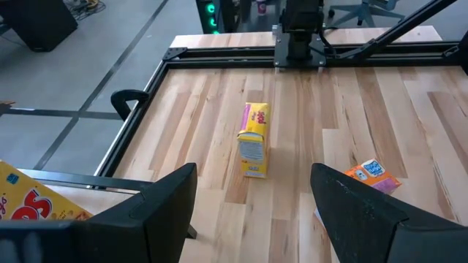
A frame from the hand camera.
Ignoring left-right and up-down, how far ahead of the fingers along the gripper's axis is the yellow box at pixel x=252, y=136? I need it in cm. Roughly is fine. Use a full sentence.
In the pointing direction, the distance still to close between the jaws and the yellow box at pixel x=252, y=136 is 22 cm.
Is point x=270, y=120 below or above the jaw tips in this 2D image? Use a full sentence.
Point x=270, y=120 appears above the jaw tips in the 2D image.
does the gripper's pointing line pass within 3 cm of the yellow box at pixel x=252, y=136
no
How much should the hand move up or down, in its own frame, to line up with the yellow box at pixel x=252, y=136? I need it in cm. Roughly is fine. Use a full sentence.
The up/down move of the end effector in its own frame that lines it up with the yellow box at pixel x=252, y=136 is 6 cm down.
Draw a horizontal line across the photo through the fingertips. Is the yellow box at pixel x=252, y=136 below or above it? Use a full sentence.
The yellow box at pixel x=252, y=136 appears above the fingertips in the photo.
